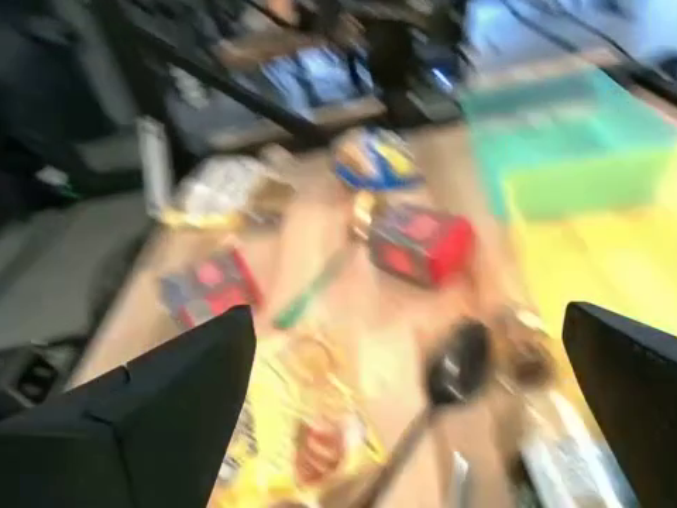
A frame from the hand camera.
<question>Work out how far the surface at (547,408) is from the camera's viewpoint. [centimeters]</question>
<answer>That's 24.0 cm.</answer>
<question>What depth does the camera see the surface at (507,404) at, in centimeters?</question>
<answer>31.0 cm.</answer>
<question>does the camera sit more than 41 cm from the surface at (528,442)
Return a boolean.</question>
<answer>false</answer>
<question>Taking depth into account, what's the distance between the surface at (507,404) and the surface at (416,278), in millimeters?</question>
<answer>145 mm or so.</answer>
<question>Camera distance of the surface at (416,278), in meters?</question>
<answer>Somewhere near 0.422 m.</answer>
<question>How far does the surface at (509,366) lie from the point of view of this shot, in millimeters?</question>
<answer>Close to 303 mm.</answer>
